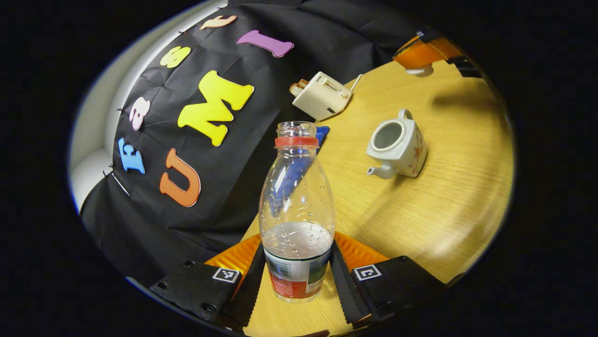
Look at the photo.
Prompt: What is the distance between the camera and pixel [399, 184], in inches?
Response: Its depth is about 6.4 in.

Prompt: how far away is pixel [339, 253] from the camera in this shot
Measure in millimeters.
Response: Somewhere near 94 mm.

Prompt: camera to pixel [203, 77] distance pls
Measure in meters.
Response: About 0.446 m from the camera.

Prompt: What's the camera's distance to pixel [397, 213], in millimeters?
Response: Estimated at 142 mm.

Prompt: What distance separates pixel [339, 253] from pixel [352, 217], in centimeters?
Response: About 12.0 cm.

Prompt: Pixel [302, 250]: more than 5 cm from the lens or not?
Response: yes

